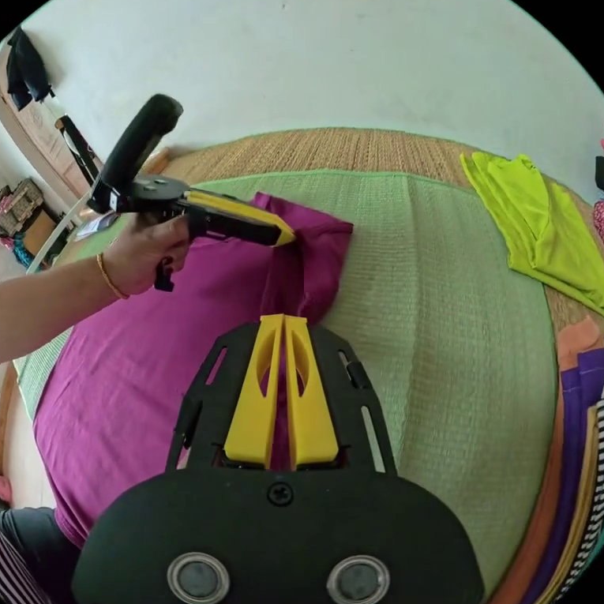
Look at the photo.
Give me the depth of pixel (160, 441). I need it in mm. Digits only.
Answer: 239
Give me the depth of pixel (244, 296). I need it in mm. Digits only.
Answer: 349
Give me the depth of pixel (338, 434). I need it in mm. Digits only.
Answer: 63
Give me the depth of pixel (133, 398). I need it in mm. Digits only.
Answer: 280
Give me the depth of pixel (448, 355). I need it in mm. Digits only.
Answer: 252
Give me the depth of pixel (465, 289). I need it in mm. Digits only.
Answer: 295
